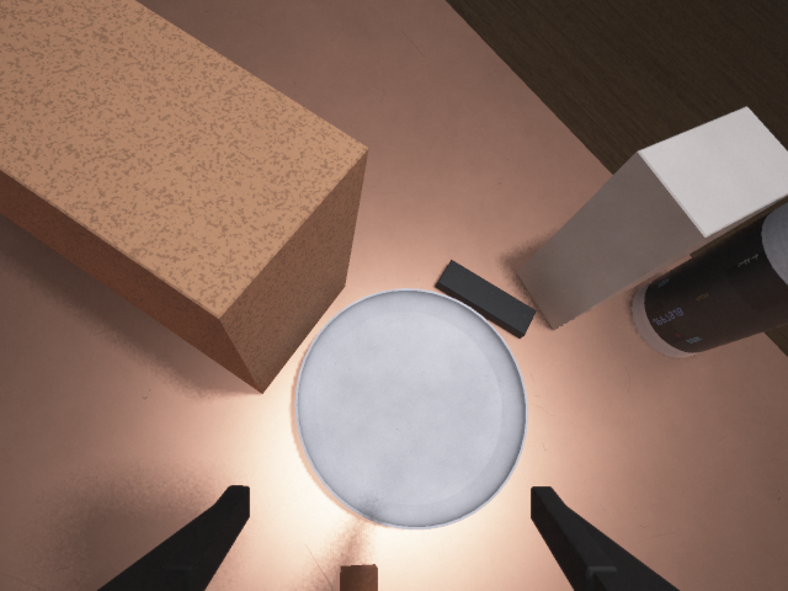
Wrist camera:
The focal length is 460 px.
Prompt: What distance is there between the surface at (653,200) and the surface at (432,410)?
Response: 7.0 inches

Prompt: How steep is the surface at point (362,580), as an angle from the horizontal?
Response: 0°

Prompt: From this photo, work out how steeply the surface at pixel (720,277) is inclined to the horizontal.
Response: 90°

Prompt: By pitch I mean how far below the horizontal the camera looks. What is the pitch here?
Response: 66°

